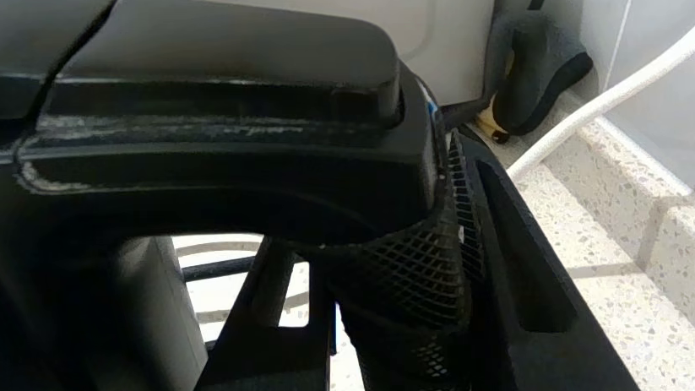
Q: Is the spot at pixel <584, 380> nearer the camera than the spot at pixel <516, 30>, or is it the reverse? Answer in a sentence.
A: When the spot at pixel <584, 380> and the spot at pixel <516, 30> are compared by distance to the camera, the closer is the spot at pixel <584, 380>.
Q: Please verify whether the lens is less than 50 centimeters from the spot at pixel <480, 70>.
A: yes
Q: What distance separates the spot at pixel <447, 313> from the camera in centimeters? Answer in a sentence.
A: By my estimate, the spot at pixel <447, 313> is 8.1 centimeters from the camera.
